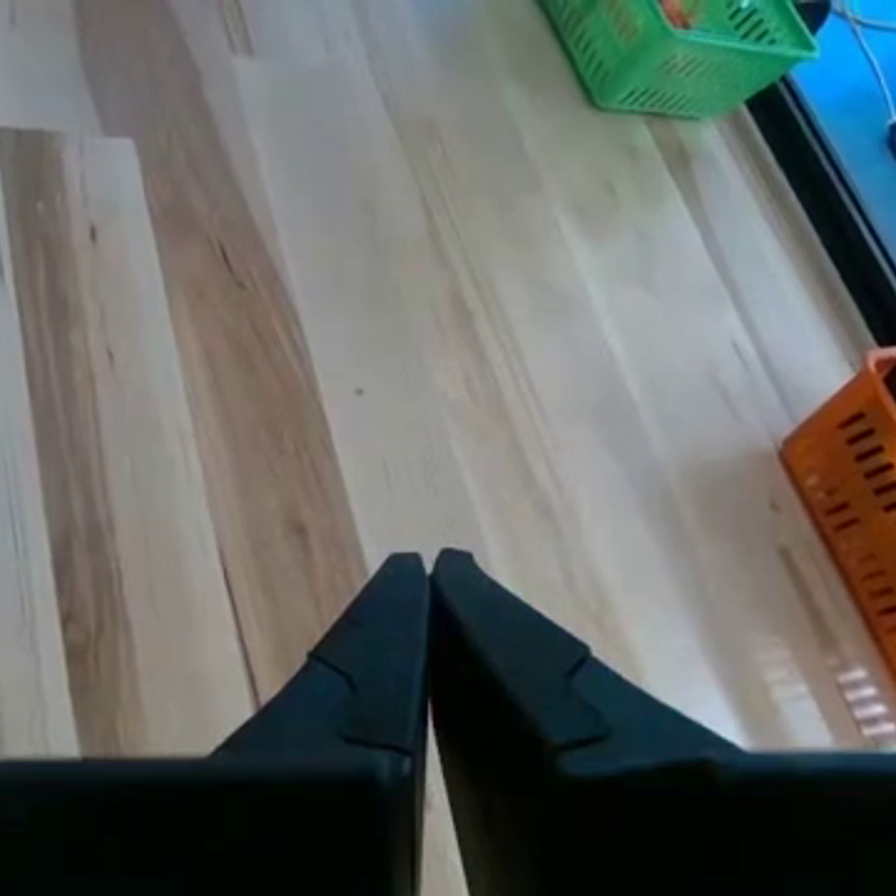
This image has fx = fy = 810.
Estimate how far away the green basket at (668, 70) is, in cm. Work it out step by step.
True span ≈ 11.5 cm
Edge pixels: (571, 58), (810, 58)
Span in the image = 810 - 571 = 239 px
Distance from the camera = focal length * true span / span in the image = 810 * 11.5 / 239 = 39.0 cm
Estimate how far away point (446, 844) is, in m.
0.216
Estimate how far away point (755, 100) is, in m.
0.460
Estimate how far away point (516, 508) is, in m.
0.274
